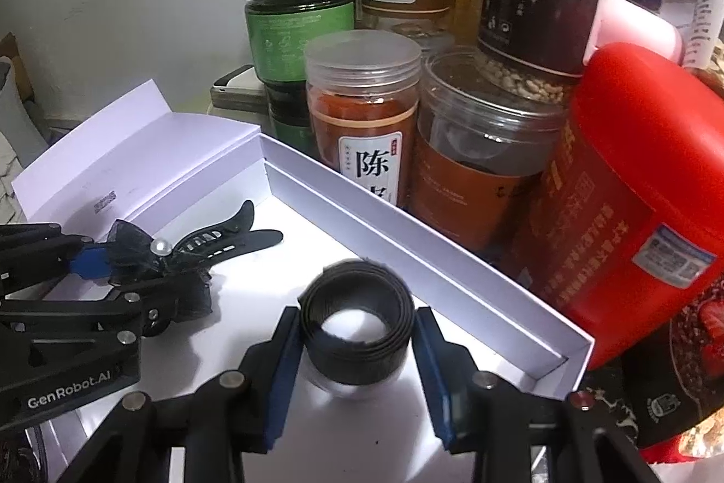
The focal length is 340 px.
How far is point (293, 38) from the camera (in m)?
0.171
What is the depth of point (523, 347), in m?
0.145
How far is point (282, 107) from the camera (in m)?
0.216
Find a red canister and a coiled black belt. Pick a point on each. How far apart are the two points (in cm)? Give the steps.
Red canister: pixel (633, 139), depth ≈ 7.4 cm
Coiled black belt: pixel (363, 284), depth ≈ 12.6 cm
Offset in the image plane ≈ 9.5 cm
Depth offset = 12.6 − 7.4 = 5.2 cm
Distance = √(offset in the image plane² + depth offset²) = √(9.5² + 5.2²) = 10.8 cm
